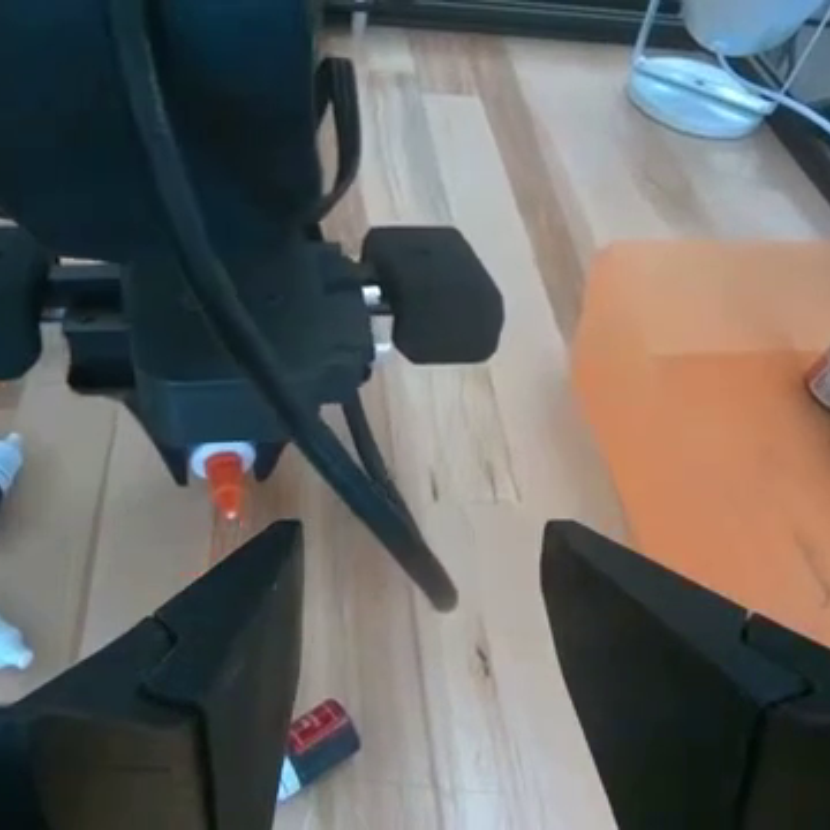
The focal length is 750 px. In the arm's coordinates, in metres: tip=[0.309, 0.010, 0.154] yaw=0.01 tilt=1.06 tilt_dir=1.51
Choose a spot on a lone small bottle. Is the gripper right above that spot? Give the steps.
Lone small bottle: pixel (314, 738)
Going straight down, the gripper lands at: (317, 815)
Gap right in the picture: about -0.003 m
Gap up in the picture: about 0.019 m
Picture right, in the arm's axes = (cos(yaw), sin(yaw)) = (cos(0.01), sin(0.01)) = (1.000, 0.010)
Picture up, in the arm's axes = (-sin(yaw), cos(yaw)) = (-0.010, 1.000)
Move = gap right * picture right + gap up * picture up = -0.003 * (1.000, 0.010) + 0.019 * (-0.010, 1.000) = (-0.003, 0.019) m
New position = tip + move = (0.309, 0.010) + (-0.003, 0.019) = (0.306, 0.029) m
Distance to move = sqrt((-0.003)^2 + 0.019^2) = 0.019 m
Lined up (within 0.02 m)? 0.019 < 0.02, so yes
